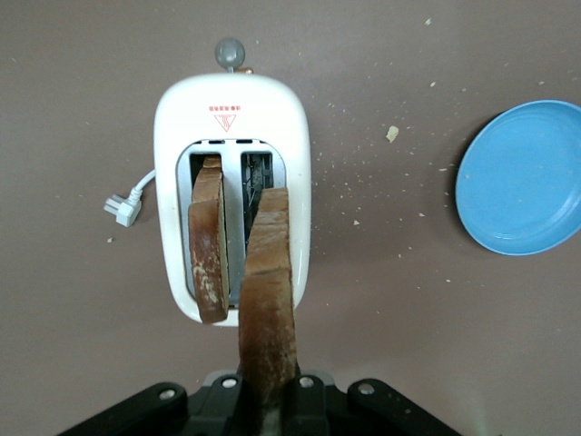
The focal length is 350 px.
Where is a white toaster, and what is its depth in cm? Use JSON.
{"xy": [231, 99], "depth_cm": 26.8}
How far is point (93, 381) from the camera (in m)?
0.52
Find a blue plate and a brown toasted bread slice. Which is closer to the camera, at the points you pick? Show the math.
Blue plate: at (526, 177), depth ≈ 46.1 cm
Brown toasted bread slice: at (270, 272), depth ≈ 12.4 cm
Depths: 12.4 < 46.1
Answer: brown toasted bread slice
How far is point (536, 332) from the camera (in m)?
0.53
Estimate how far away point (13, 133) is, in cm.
42.0
